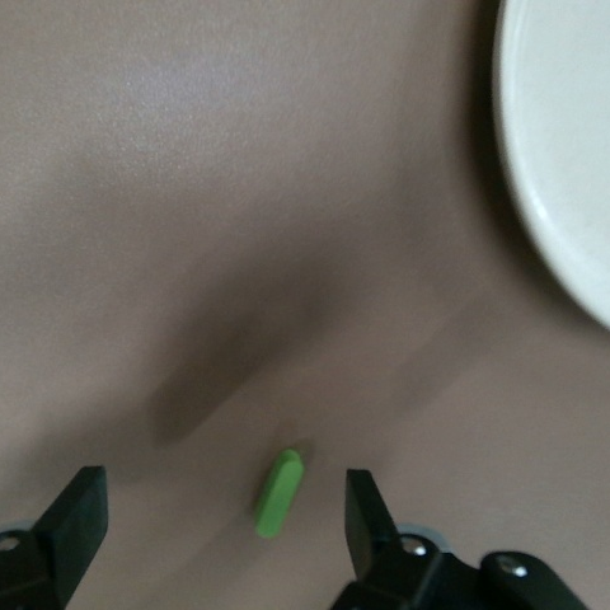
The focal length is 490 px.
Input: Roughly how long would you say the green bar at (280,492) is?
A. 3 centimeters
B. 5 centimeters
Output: A
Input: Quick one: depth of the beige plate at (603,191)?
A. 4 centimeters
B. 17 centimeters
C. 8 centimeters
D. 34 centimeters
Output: B
